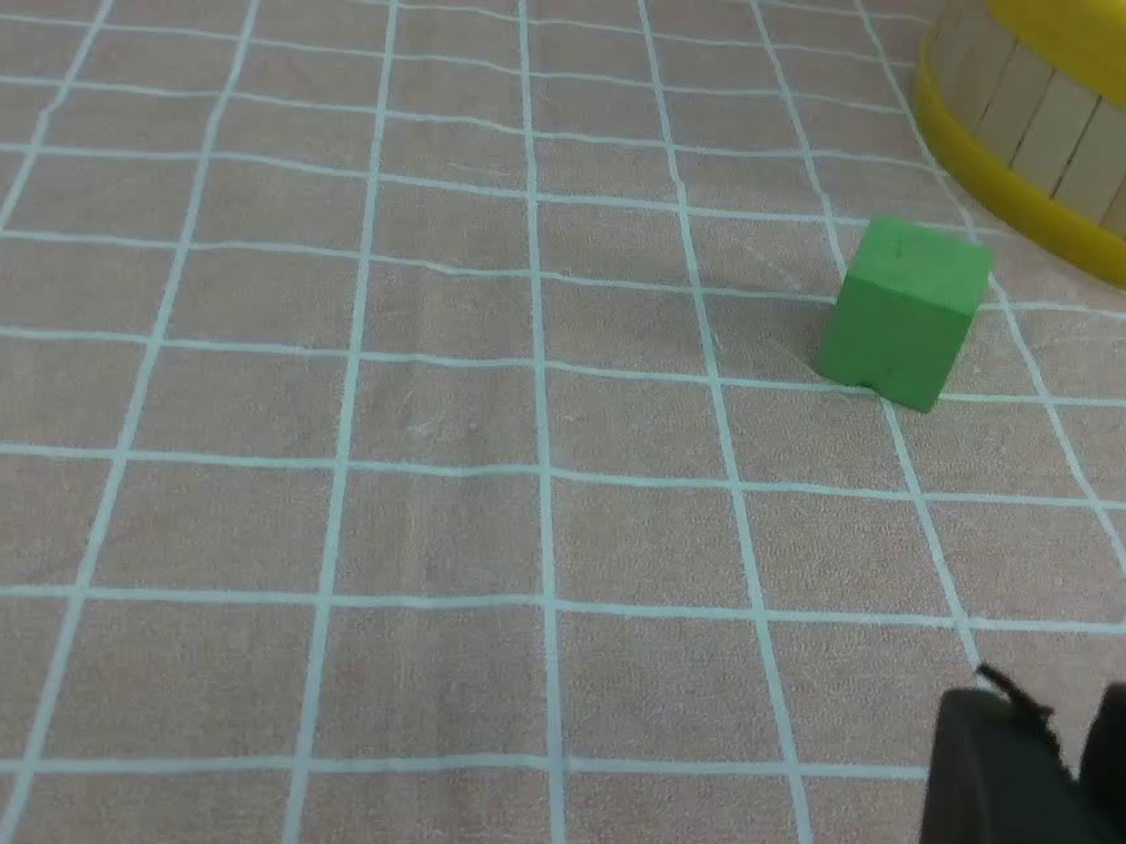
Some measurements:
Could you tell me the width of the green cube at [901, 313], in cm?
3.5 cm
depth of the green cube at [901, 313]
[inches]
12.2 in
